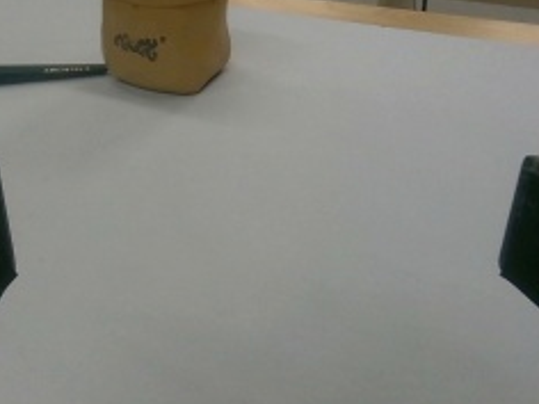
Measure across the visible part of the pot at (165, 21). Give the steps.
True span ≈ 7.6 cm
Edges: (103, 18), (227, 18)
Span in the image = 227 - 103 = 124 px
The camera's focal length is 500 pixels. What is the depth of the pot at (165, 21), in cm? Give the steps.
Depth = focal length · true span / span in the image = 500 · 7.6 / 124 = 30.6 cm
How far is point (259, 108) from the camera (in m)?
0.30
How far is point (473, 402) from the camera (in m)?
0.15
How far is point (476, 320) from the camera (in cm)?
17.3
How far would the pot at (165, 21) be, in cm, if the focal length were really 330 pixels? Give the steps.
Depth = focal length · true span / span in the image = 330 · 7.6 / 124 = 20.2 cm
